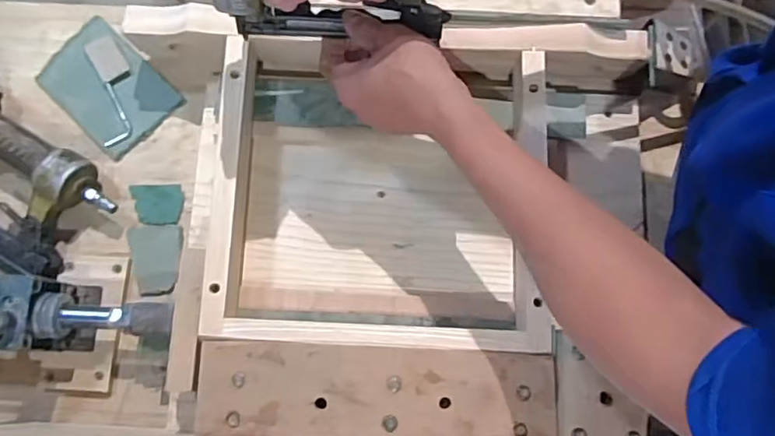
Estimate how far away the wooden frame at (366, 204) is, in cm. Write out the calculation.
Edge pixels: (199, 312), (550, 314)
Actual span ≈ 32.1 cm
Apparent span = √((550 - 199)² + (314 - 312)²) = 351 px
Focal length ≈ 590 px
Depth = focal length · actual span / apparent span = 590 · 32.1 / 351 = 54.0 cm
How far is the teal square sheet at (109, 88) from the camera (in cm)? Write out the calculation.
Edge pixels: (64, 43), (152, 132)
Actual span ≈ 12.7 cm
Apparent span = √((152 - 64)² + (132 - 43)²) = 125 px
Depth = focal length · actual span / apparent span = 590 · 12.7 / 125 = 59.9 cm
